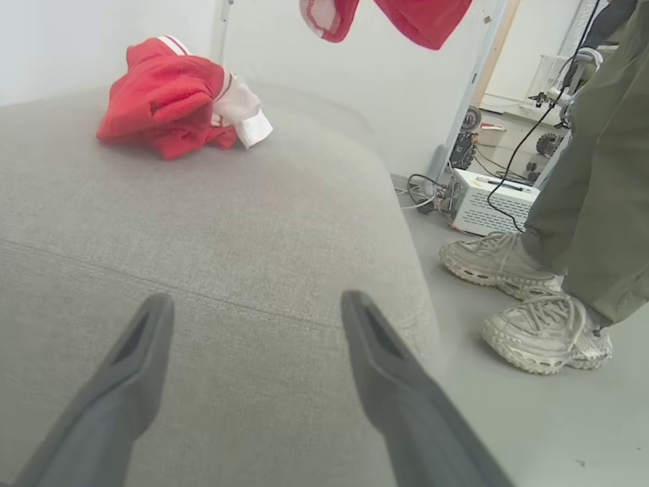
Range to the seat at (58, 230)? Report lengths in cm. It may not be in the frame, in which case answer "absent".
26.7 centimeters
Estimate the camera's range to the white box. Report lengths in cm. It may not be in the frame, in which case answer "absent".
147.6 centimeters
